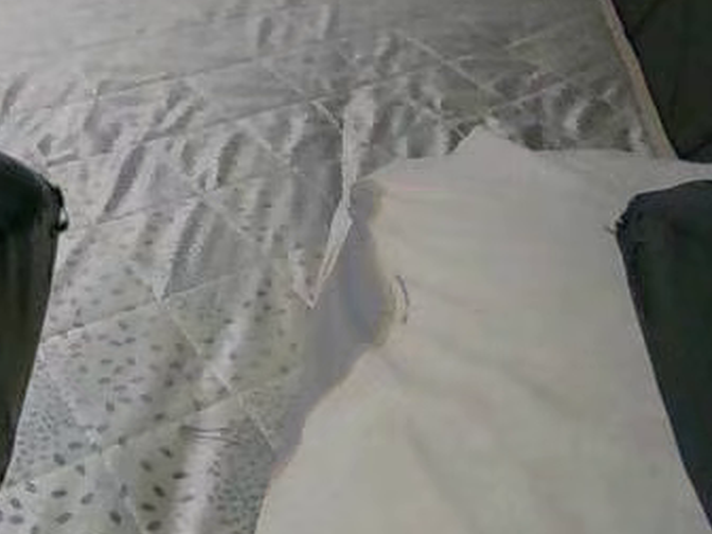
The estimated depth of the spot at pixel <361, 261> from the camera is 0.52 meters.
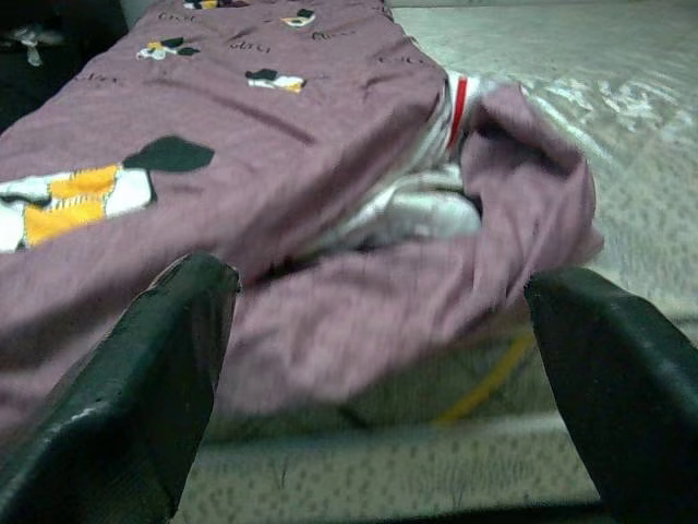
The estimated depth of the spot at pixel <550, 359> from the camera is 0.09 meters.
